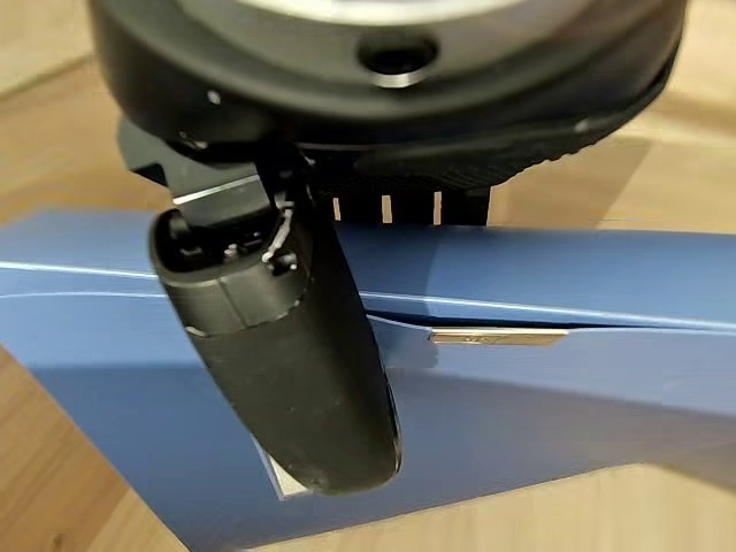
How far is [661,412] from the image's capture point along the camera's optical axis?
4.62 inches

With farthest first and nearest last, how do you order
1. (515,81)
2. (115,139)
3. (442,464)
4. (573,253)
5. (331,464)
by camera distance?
(115,139) → (442,464) → (573,253) → (331,464) → (515,81)

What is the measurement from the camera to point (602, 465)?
0.494ft

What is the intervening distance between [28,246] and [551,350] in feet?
0.468

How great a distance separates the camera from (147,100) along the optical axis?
4.6cm

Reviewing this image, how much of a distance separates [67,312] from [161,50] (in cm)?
8.6

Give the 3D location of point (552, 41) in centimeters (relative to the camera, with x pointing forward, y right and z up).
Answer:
(4.0, 2.1, 2.9)

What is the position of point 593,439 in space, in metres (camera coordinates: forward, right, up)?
(0.134, 0.087, -0.058)

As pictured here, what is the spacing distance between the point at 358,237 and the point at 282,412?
5.4cm

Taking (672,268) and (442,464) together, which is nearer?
(672,268)

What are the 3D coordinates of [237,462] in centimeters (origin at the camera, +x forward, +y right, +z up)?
(14.7, -5.5, -7.4)

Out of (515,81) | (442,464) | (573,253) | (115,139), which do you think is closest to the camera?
(515,81)

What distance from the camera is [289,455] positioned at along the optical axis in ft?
0.229

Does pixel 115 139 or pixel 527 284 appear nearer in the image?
pixel 527 284

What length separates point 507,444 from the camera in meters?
0.136

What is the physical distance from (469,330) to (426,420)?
4.9 centimetres

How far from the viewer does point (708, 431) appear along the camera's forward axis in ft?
0.425

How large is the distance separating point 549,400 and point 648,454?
0.075 meters

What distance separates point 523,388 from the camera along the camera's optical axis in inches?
4.22

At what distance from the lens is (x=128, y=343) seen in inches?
3.98

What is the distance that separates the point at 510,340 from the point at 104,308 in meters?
0.108

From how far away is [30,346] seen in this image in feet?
0.334

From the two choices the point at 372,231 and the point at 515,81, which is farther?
the point at 372,231
